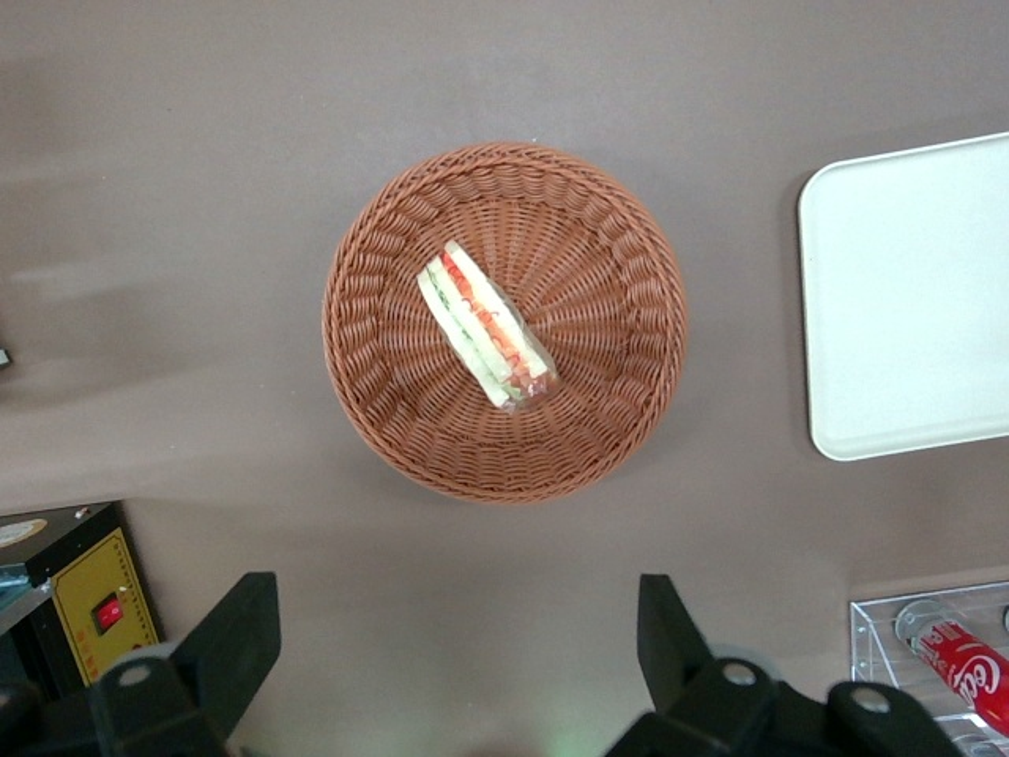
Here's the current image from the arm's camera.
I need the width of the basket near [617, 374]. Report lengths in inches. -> 11.5 inches
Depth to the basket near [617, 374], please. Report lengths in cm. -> 54.3 centimetres
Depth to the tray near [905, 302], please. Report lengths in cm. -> 53.9 centimetres
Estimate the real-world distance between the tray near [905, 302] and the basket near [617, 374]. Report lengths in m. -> 0.264 metres
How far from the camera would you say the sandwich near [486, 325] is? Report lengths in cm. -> 45.2 centimetres
